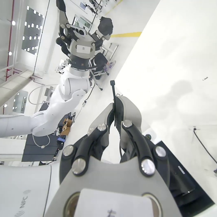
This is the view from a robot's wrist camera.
<question>Taking the spot at (x=170, y=116) as the reference, how far behind it is the spot at (x=43, y=97) in depth?
A: 223.2 inches
B: 472.8 inches</question>
<answer>A</answer>
<question>distance from the spot at (x=43, y=97) to the white table located at (x=180, y=51)?
A: 831.6 inches
B: 279.0 inches
C: 1435.7 inches
D: 481.6 inches</question>
<answer>B</answer>
<question>In this image, which is closer: the spot at (x=135, y=67) or the white table located at (x=180, y=51)?
A: the white table located at (x=180, y=51)
B: the spot at (x=135, y=67)</question>
<answer>A</answer>
<question>The spot at (x=152, y=44) nearer to the lens than the spot at (x=81, y=63)?
A: Yes
B: No</question>
<answer>B</answer>
<question>What depth would a depth sensor at the camera report for the spot at (x=49, y=82)?
A: 537.1 inches
B: 249.2 inches
C: 169.7 inches
D: 365.8 inches</question>
<answer>B</answer>
<question>Depth to the spot at (x=75, y=127), please.
A: 75.2 inches
B: 36.3 inches
C: 155.8 inches
D: 323.0 inches</question>
<answer>C</answer>
